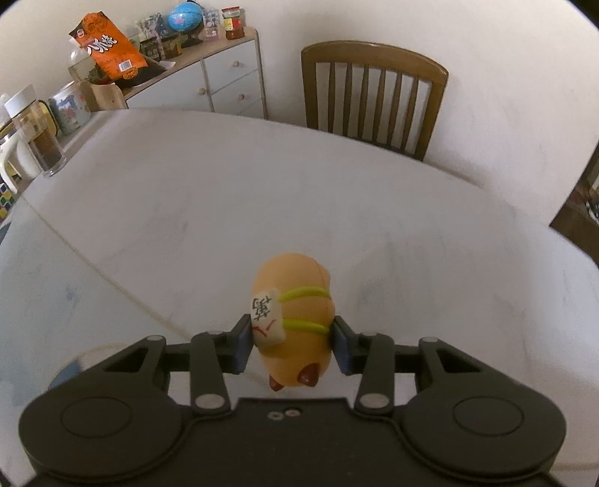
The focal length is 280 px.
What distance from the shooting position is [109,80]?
47.1 cm

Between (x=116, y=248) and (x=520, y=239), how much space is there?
1.450 feet

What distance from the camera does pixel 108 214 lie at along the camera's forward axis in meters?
0.28

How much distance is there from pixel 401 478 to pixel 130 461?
5.0cm

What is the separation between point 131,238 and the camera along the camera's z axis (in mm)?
259

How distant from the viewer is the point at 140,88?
0.50m

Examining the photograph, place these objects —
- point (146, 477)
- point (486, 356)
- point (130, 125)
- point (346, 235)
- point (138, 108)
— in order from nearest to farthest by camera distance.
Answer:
point (146, 477)
point (486, 356)
point (346, 235)
point (130, 125)
point (138, 108)

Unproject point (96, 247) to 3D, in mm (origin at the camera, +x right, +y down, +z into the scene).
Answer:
(-224, -14, 254)

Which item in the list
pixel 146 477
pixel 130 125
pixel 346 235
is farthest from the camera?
pixel 130 125

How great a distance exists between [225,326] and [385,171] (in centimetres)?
23.7

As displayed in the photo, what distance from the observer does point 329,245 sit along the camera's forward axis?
0.24 metres

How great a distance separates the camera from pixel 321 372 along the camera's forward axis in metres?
0.12

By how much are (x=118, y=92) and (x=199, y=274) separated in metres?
0.55

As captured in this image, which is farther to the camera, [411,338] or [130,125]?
[130,125]

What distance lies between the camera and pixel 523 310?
0.19m

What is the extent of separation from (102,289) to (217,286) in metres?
0.12

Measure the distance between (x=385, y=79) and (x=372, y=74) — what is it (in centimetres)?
4.1

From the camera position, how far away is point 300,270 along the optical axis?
0.12 m

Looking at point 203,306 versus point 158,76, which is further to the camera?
point 158,76

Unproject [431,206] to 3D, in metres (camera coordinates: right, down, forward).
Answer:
(0.142, -0.056, 0.267)

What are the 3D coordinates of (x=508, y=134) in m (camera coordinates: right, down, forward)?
(0.718, -0.423, 0.670)

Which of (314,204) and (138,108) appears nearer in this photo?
(314,204)

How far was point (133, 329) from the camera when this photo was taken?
202 millimetres
